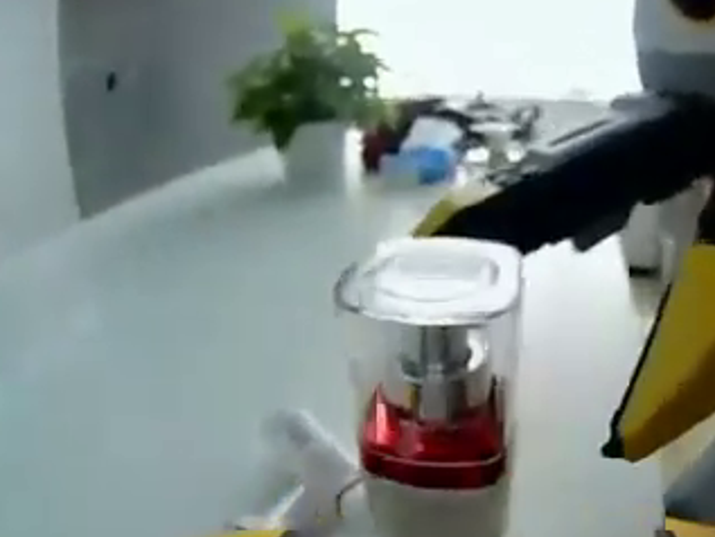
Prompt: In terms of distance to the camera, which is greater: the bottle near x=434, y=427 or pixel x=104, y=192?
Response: pixel x=104, y=192

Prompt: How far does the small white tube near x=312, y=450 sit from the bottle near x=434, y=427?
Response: about 15.7 centimeters

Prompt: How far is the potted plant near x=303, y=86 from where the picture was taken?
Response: about 91.1 centimeters

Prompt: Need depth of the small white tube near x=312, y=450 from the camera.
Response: about 24.2 centimeters

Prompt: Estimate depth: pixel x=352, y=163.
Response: about 114.5 centimeters

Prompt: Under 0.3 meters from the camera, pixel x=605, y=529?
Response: yes

